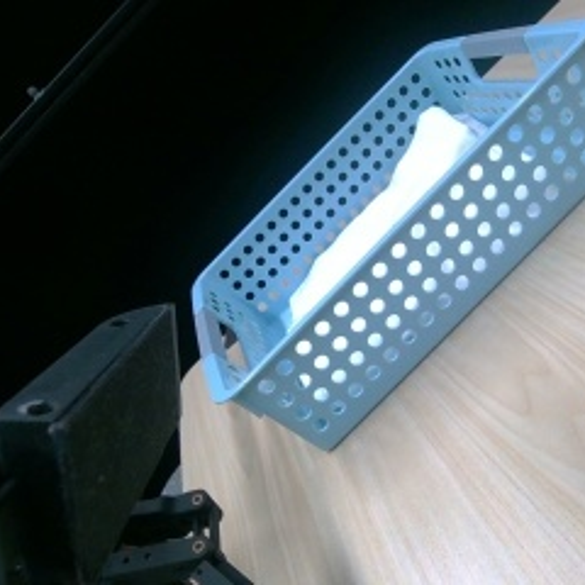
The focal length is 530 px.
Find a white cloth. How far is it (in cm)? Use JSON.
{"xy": [444, 137], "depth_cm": 44.3}
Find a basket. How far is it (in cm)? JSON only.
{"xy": [313, 371], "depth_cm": 30.4}
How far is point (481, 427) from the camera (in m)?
0.269
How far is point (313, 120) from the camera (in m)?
1.051
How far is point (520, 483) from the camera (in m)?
0.236
